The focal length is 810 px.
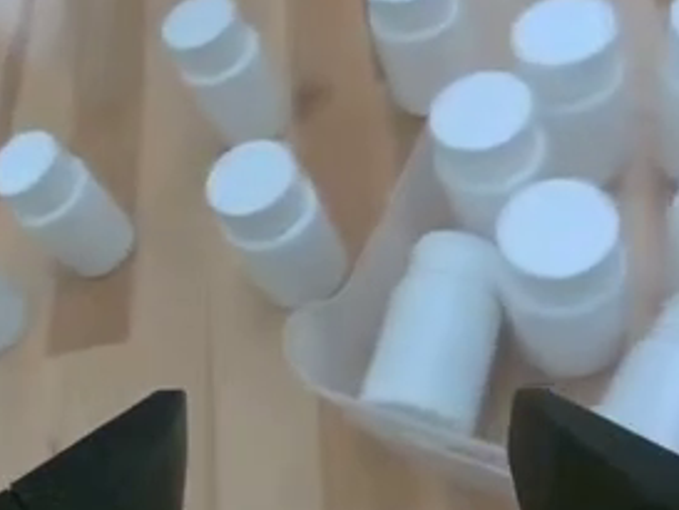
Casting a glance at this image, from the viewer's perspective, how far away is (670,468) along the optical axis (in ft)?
0.267

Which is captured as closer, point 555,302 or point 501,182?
point 555,302

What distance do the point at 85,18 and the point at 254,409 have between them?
313 mm

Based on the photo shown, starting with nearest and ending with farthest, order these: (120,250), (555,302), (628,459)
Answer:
(628,459) → (555,302) → (120,250)

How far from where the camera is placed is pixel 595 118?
0.302 meters

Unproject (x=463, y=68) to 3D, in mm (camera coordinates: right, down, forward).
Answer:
(55, -83, 369)

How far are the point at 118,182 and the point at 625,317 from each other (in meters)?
0.269

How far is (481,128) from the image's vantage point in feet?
0.913

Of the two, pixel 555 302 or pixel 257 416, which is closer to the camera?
pixel 555 302

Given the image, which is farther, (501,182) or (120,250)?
(120,250)

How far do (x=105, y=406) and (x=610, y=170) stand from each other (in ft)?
0.773

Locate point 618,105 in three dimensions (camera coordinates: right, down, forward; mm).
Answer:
(101, -54, 305)

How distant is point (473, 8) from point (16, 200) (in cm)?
24.3

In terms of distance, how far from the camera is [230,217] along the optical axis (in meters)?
0.298

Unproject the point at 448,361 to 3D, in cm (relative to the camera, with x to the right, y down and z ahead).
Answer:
(3.6, 3.6, 27.3)

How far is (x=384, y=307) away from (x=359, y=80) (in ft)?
0.445

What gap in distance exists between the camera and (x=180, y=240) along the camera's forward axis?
1.283 feet

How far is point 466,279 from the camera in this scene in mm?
288

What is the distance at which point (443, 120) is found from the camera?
285 mm

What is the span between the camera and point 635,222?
1.073ft

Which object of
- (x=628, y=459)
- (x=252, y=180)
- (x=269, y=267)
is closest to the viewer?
(x=628, y=459)

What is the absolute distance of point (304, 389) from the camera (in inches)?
12.83

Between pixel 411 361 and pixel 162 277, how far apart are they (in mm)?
156
